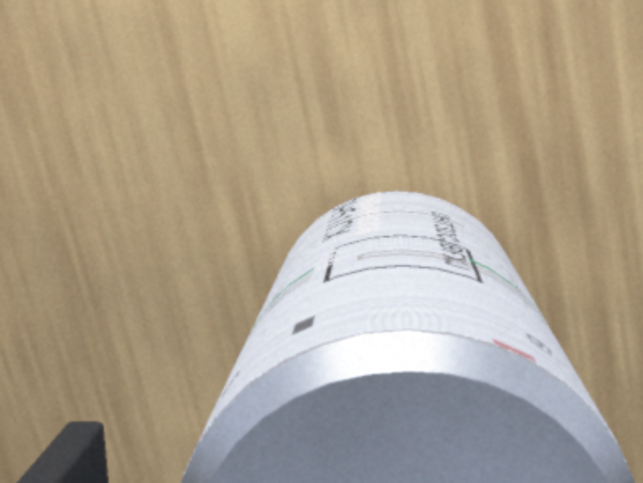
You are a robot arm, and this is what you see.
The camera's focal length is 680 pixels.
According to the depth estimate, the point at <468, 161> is 7.8 inches from the camera.
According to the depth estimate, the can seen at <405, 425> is 3.9 inches from the camera.
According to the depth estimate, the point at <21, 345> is 8.9 inches from the camera.
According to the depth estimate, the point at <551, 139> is 7.6 inches from the camera.
